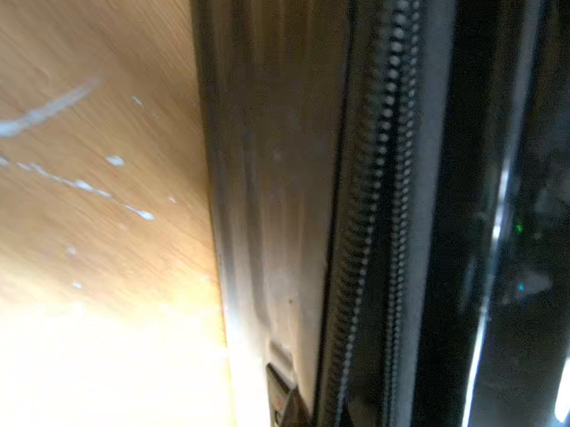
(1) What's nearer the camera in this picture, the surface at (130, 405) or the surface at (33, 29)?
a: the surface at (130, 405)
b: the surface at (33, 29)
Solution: b
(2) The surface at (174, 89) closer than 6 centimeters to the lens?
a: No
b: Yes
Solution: a
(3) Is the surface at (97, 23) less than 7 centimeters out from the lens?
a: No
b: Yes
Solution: a
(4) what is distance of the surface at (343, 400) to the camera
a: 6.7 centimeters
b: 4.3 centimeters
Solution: a
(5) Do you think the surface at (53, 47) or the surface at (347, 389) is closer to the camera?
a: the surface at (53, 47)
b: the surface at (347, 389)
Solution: b
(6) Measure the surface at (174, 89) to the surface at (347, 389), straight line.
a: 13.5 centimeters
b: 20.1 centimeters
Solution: a
